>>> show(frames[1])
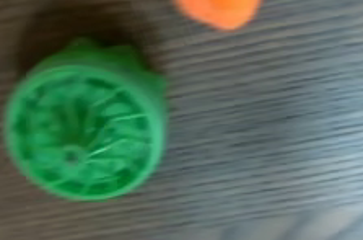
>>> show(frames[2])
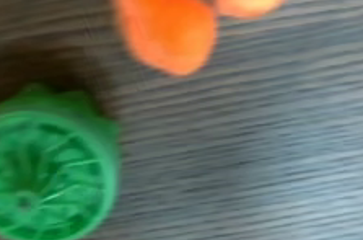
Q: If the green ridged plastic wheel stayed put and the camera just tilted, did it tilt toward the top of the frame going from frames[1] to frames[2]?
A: Yes.
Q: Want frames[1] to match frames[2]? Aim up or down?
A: Up.
